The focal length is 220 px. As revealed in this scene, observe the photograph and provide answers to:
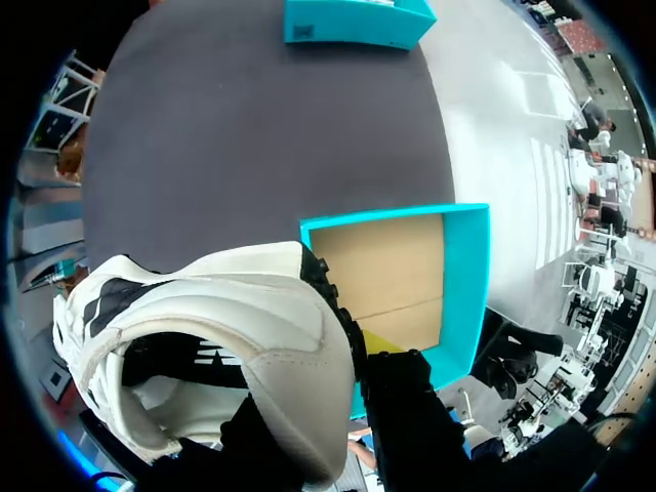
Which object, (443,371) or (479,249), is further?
(443,371)

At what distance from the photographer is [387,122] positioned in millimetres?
369

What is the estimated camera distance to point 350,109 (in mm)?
350

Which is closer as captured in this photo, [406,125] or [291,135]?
[291,135]

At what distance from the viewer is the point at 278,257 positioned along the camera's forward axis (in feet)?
0.37

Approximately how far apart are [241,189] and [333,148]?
0.596 ft

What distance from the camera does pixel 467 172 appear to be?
56.4 centimetres

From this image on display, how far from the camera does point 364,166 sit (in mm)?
379

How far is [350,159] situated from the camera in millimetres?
371

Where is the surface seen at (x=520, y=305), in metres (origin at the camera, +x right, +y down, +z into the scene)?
(0.825, 0.252, 0.732)

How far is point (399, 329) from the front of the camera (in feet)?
1.51

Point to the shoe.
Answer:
(237, 338)

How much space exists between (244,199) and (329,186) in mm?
155

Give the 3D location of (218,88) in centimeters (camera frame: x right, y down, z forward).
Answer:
(-25.0, -32.8, 28.5)

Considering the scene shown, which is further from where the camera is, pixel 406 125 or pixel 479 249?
pixel 406 125

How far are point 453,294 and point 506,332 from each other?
884 millimetres

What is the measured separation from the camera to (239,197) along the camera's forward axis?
1.129 feet

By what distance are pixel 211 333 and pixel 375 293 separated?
392 millimetres
